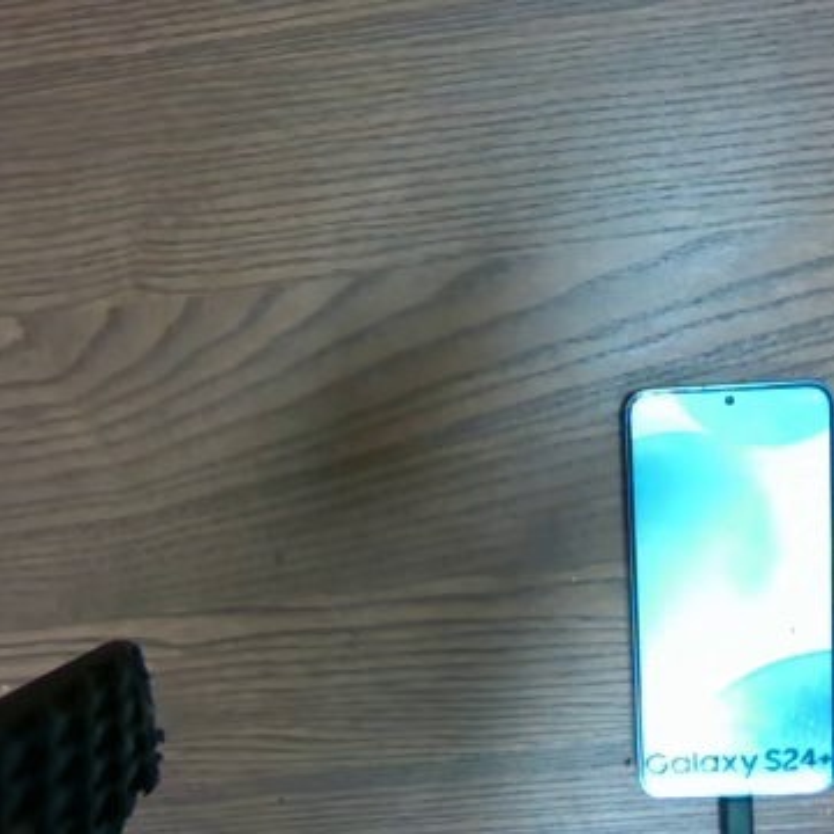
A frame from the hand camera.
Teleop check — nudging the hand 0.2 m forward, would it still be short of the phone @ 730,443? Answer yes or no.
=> no
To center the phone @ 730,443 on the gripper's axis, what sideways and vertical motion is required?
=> Go 7.7 cm right and 5.6 cm down.
